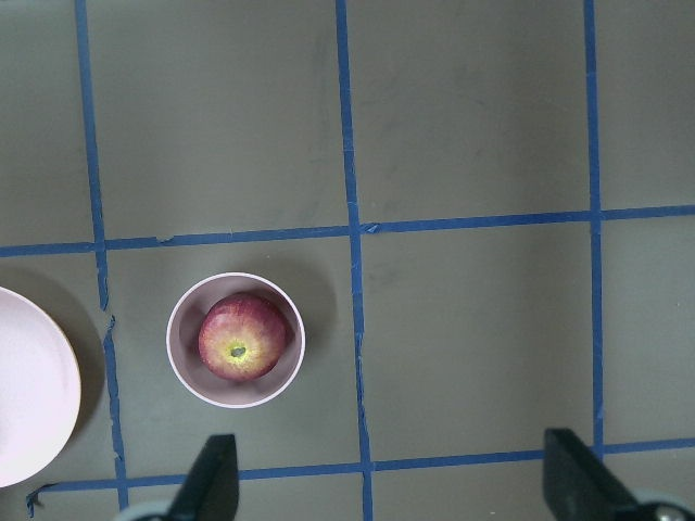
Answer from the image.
Where along the depth axis is the spot at pixel 88,403, counting from the camera? around 49.4 cm
Camera distance of the spot at pixel 415,123? around 47.9 cm
Depth to the spot at pixel 152,503, please. around 50.5 cm
From the camera, how far is the spot at pixel 28,287? around 48.3 cm
Distance from the spot at pixel 664,294 to the spot at pixel 415,123? around 30.0 cm
How far away does the spot at pixel 89,67 sit from the point where this was shot? around 46.8 cm
I need the actual distance from the spot at pixel 89,67 to the spot at pixel 277,45, not the on-screen one. around 17.6 cm
